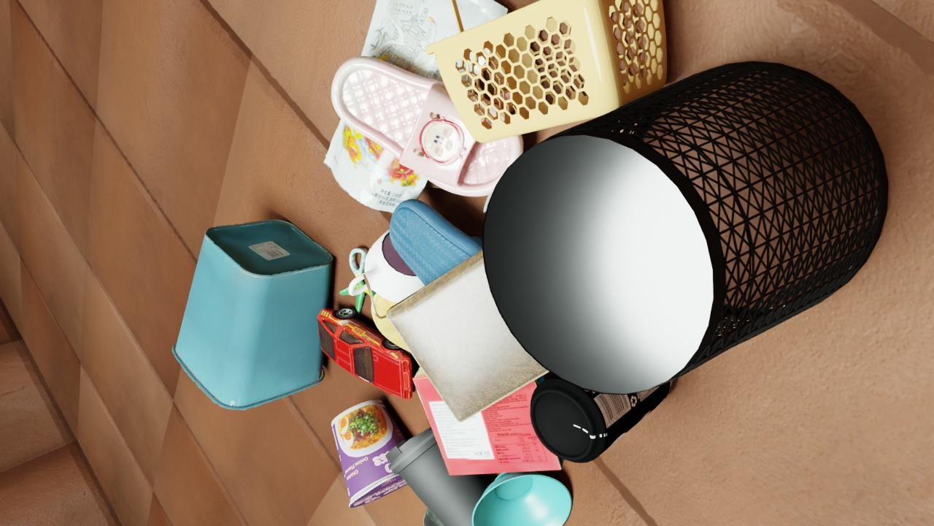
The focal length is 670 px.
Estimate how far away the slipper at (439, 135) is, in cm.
70.3
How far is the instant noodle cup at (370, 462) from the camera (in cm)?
98.1
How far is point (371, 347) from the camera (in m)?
0.944
